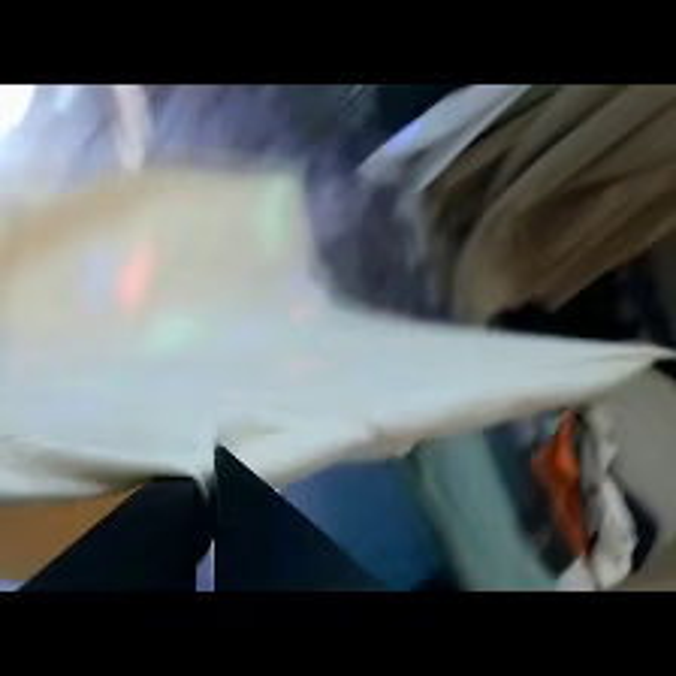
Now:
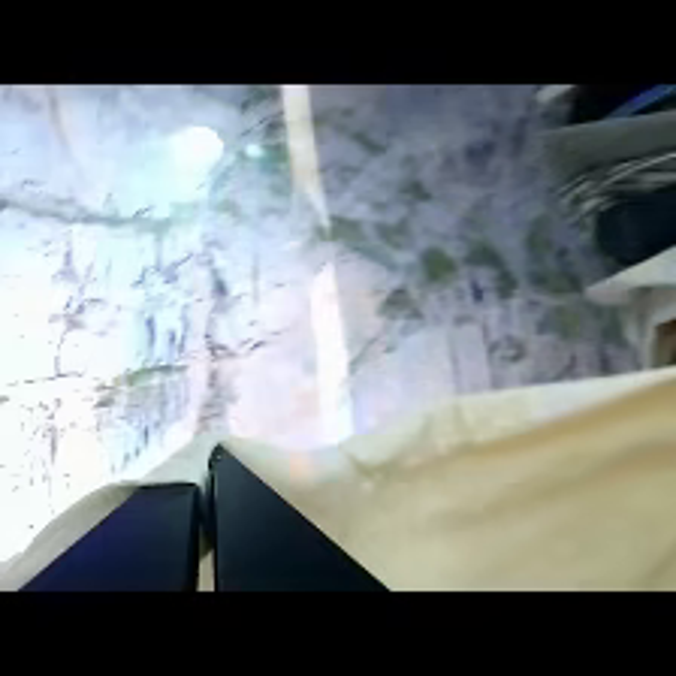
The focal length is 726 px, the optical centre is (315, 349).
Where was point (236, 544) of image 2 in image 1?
on the gripper
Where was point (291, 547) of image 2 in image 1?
on the gripper
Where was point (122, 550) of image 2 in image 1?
on the gripper
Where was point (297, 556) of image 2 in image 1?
on the gripper
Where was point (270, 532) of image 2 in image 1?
on the gripper
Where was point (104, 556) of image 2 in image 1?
on the gripper
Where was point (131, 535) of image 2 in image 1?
on the gripper
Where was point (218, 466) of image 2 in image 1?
on the gripper
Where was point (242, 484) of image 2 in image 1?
on the gripper
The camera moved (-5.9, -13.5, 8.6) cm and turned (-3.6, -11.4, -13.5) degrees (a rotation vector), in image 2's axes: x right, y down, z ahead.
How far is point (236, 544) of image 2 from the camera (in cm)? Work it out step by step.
Match in image 1: it moves with the camera, so can't triangulate
Estimated depth ≈ 11.3 cm
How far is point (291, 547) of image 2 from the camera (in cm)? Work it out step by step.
Match in image 1: it moves with the camera, so can't triangulate
Estimated depth ≈ 11.1 cm
